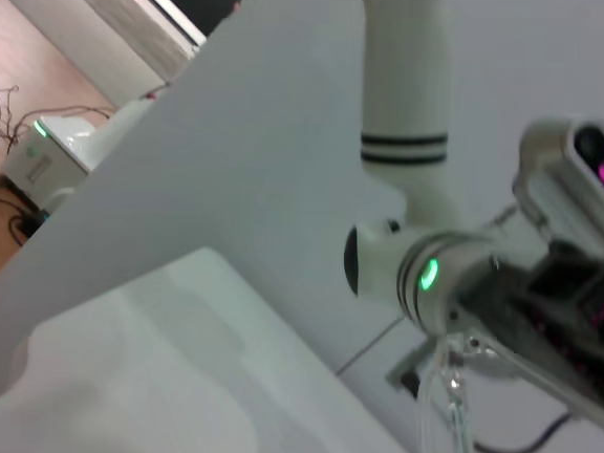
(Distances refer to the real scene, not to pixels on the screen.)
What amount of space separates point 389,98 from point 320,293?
1.249ft

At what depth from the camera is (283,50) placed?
703 mm

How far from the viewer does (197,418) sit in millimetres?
456

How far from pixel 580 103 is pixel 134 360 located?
0.520 metres

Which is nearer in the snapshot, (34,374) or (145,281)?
(34,374)

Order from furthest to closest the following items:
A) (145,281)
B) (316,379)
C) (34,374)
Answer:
(316,379), (145,281), (34,374)

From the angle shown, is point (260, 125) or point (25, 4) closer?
point (260, 125)

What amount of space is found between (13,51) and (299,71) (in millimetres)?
2300

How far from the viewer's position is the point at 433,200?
41.7 cm

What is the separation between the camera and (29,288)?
2.643ft

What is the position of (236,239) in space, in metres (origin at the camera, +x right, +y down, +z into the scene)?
(-0.077, 0.015, 0.746)

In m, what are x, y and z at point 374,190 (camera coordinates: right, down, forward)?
(0.082, -0.041, 0.711)

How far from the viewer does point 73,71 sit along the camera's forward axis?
3.019m

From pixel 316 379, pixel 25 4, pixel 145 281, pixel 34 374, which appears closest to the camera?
pixel 34 374

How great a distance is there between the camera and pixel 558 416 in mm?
735

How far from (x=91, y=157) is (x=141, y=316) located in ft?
3.482

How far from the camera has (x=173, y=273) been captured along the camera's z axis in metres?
0.601

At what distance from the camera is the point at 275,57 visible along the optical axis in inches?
27.77

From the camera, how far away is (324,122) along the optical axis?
708mm

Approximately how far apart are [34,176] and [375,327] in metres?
1.069

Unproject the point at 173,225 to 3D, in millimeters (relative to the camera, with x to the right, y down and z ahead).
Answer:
(-153, -1, 756)

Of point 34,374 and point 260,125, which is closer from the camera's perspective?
point 34,374

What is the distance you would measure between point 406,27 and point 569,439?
22.45 inches
